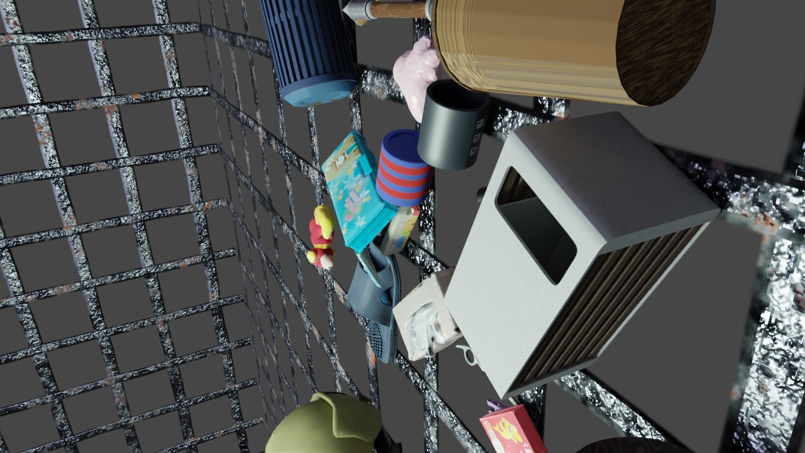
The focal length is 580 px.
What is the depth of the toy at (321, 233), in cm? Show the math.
Opposite edges: (324, 204), (319, 267)
Physical size ~ 13.7 cm
Size in the image = sqrt((324 - 319)**2 + (267 - 204)**2) = 63 px
Distance from the camera = focal length * physical size / size in the image = 580 * 13.7 / 63 = 126.1 cm
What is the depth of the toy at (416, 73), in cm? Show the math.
Opposite edges: (426, 35), (419, 122)
Physical size ~ 10.8 cm
Size in the image = sqrt((426 - 419)**2 + (122 - 35)**2) = 87 px
Distance from the camera = focal length * physical size / size in the image = 580 * 10.8 / 87 = 72.0 cm
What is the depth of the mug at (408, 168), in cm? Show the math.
Opposite edges: (405, 129), (405, 207)
Physical size ~ 10.7 cm
Size in the image = 207 - 129 = 78 px
Distance from the camera = focal length * physical size / size in the image = 580 * 10.7 / 78 = 79.6 cm
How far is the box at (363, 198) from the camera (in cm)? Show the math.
Opposite edges: (338, 146), (380, 285)
Physical size ~ 23.5 cm
Size in the image = sqrt((380 - 338)**2 + (285 - 146)**2) = 145 px
Distance from the camera = focal length * physical size / size in the image = 580 * 23.5 / 145 = 94.0 cm
